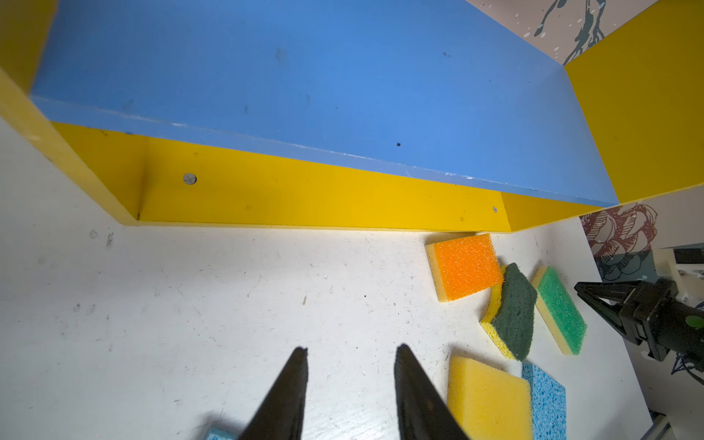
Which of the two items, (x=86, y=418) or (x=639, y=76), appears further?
(x=639, y=76)

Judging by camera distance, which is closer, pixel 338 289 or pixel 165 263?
pixel 165 263

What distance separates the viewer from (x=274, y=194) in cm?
24.4

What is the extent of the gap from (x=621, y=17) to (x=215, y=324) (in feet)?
2.950

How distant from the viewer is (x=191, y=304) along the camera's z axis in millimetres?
198

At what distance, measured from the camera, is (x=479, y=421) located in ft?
0.860

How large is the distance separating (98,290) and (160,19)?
177mm

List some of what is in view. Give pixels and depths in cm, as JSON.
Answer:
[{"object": "blue board", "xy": [304, 76], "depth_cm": 13.2}]

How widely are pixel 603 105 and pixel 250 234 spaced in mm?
459

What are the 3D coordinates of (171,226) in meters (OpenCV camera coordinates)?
(-0.150, 0.009, 0.206)

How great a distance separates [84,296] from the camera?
0.172m

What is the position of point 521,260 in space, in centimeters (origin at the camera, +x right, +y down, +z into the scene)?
(29.7, 7.3, 42.8)

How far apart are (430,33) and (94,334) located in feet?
1.077

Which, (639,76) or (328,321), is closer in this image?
(328,321)

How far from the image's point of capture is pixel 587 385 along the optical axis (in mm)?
413

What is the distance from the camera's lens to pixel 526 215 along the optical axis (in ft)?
1.300

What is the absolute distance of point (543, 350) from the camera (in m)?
0.386

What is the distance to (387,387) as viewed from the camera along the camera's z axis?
25.3 centimetres
